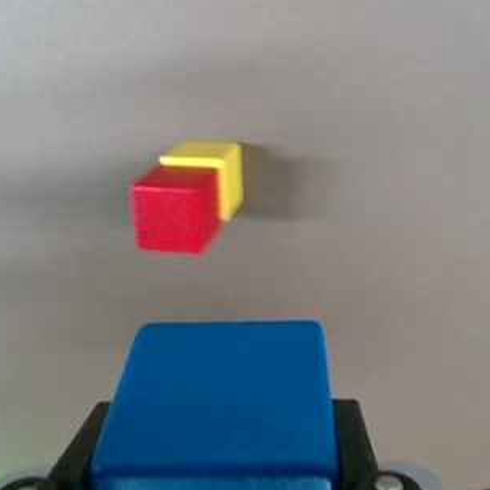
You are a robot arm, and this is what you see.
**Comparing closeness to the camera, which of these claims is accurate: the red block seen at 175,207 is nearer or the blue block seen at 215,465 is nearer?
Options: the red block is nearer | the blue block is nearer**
the blue block is nearer

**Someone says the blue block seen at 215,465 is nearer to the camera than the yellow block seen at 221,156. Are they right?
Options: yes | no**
yes

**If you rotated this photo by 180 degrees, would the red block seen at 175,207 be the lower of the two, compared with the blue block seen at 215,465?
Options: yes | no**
yes

